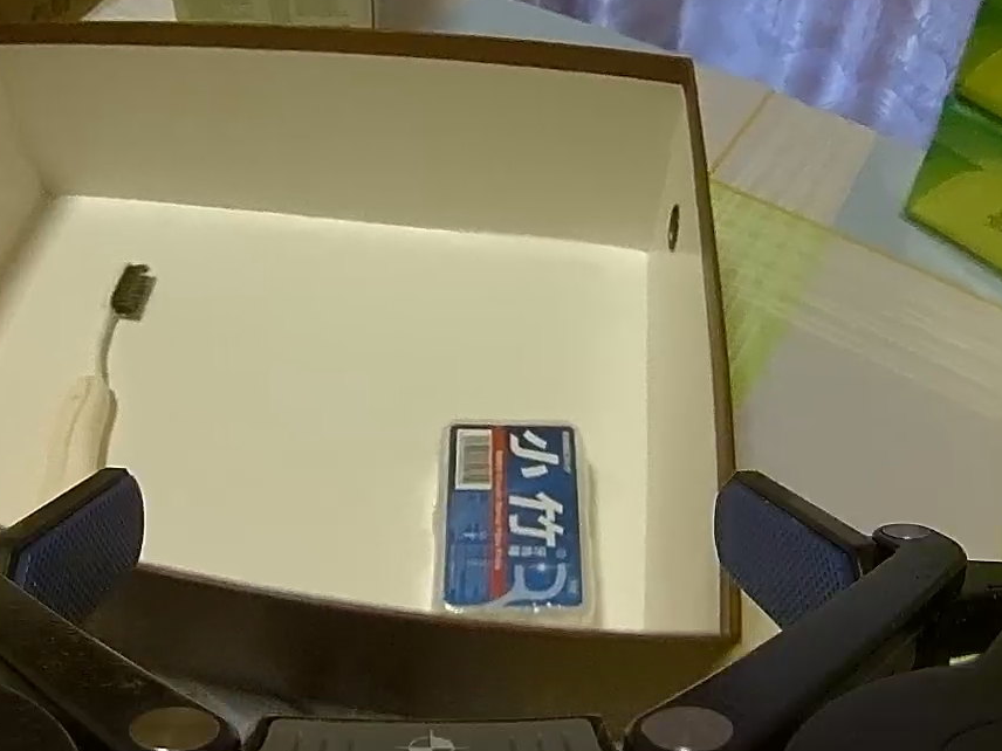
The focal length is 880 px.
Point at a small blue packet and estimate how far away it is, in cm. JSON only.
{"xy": [513, 480], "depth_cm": 31.6}
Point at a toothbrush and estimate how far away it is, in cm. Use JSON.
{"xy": [83, 421], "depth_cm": 35.7}
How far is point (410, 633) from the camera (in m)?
0.20
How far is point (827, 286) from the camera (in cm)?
42.1
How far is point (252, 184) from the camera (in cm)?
44.0
